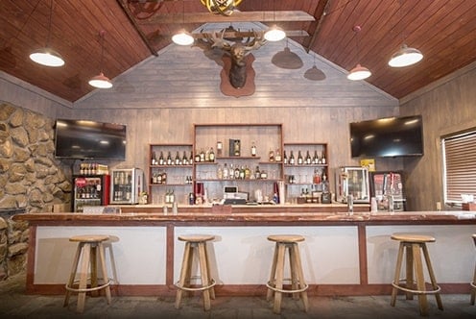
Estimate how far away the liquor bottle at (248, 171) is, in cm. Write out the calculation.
Edges: (247, 166), (247, 179)
Actual size ≈ 24.2 cm
Size in the image = 179 - 166 = 13 px
Focal length ≈ 300 px
Depth = focal length × actual size / size in the image = 300 × 24.2 / 13 = 558.5 cm
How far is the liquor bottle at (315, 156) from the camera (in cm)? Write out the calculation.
Edges: (316, 150), (315, 164)
Actual size ≈ 26.6 cm
Size in the image = √((316 - 315)² + (164 - 150)²) = 14 px
Depth = focal length × actual size / size in the image = 300 × 26.6 / 14 = 570.0 cm
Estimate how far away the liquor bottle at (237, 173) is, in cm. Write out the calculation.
Edges: (237, 166), (236, 179)
Actual size ≈ 22.8 cm
Size in the image = √((237 - 236)² + (179 - 166)²) = 13 px
Depth = focal length × actual size / size in the image = 300 × 22.8 / 13 = 526.2 cm
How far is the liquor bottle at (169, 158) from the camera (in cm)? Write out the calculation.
Edges: (169, 151), (169, 165)
Actual size ≈ 25.8 cm
Size in the image = 165 - 151 = 14 px
Depth = focal length × actual size / size in the image = 300 × 25.8 / 14 = 552.9 cm
